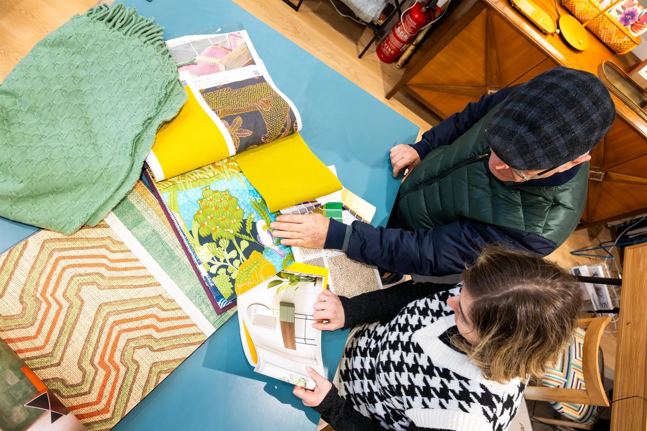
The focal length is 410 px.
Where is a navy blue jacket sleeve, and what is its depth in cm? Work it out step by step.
Location: (433, 245)
Endpoints: (326, 245), (553, 243)
Span in pixels = sqrt((553 - 326)**2 + (245 - 243)**2) = 227 px
Physical span ~ 54.2 cm
Distance = focal length * physical span / span in pixels = 410 * 54.2 / 227 = 97.9 cm
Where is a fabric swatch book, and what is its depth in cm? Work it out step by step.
Location: (226, 181)
Endpoints: (222, 33), (234, 303)
Span in pixels = sqrt((234 - 222)**2 + (303 - 33)**2) = 270 px
Physical span ~ 61.7 cm
Distance = focal length * physical span / span in pixels = 410 * 61.7 / 270 = 93.7 cm
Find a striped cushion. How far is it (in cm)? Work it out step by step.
Location: (573, 380)
Endpoints: (575, 331), (576, 421)
Span in pixels = sqrt((576 - 575)**2 + (421 - 331)**2) = 90 px
Physical span ~ 33.2 cm
Distance = focal length * physical span / span in pixels = 410 * 33.2 / 90 = 151.2 cm
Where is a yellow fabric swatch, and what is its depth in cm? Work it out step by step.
Location: (288, 164)
Endpoints: (235, 158), (340, 187)
Span in pixels = sqrt((340 - 235)**2 + (187 - 158)**2) = 109 px
Physical span ~ 26.3 cm
Distance = focal length * physical span / span in pixels = 410 * 26.3 / 109 = 98.9 cm
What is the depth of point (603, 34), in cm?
161.6
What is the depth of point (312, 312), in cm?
89.4
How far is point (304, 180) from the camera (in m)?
0.979
